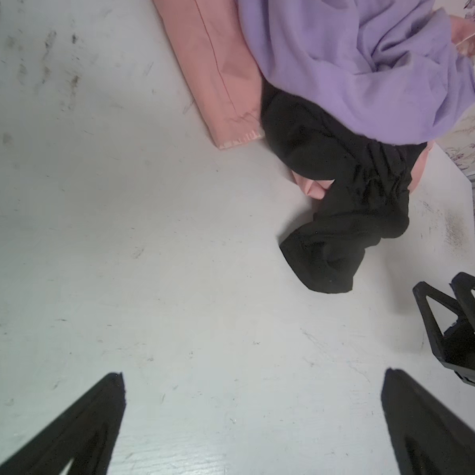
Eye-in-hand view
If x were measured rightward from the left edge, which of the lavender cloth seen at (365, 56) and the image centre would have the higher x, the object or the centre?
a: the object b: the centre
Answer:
a: the object
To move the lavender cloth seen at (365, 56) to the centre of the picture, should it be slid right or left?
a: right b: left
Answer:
b: left
